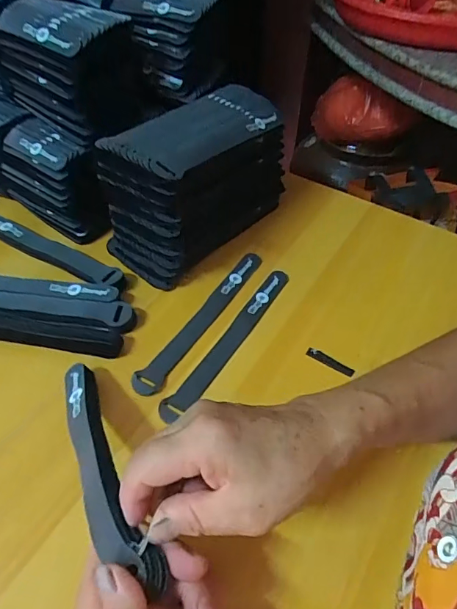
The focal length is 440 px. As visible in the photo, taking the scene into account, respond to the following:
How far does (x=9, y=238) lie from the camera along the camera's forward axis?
18.78 inches

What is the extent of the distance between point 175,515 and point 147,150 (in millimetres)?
274

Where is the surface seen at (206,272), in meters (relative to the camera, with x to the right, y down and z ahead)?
(-0.023, -0.034, 0.472)

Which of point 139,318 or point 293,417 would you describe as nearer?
point 293,417

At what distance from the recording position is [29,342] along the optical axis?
39.6cm

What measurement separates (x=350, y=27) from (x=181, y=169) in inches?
21.69

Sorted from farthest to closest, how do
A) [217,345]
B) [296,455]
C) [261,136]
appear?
[261,136] → [217,345] → [296,455]

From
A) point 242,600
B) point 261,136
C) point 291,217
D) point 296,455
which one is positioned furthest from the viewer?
point 291,217

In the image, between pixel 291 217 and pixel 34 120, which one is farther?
pixel 291 217

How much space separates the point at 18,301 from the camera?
0.412 metres

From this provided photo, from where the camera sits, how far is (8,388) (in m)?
0.380

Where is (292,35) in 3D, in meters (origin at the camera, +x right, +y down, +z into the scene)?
(0.126, -0.528, 0.870)

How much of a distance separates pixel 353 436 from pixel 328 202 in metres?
0.386

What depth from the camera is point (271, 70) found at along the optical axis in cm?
101.9

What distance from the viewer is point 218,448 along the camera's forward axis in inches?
8.49

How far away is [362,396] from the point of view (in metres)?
0.264

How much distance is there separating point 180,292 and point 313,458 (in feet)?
0.847

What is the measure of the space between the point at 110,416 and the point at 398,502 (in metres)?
0.227

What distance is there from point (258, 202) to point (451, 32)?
0.443 metres

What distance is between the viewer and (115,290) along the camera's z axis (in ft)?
1.396

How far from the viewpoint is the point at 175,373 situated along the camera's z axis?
1.262 ft

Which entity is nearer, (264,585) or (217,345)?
(264,585)

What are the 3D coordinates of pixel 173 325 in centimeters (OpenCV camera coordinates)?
(-5.3, 2.0, 42.7)
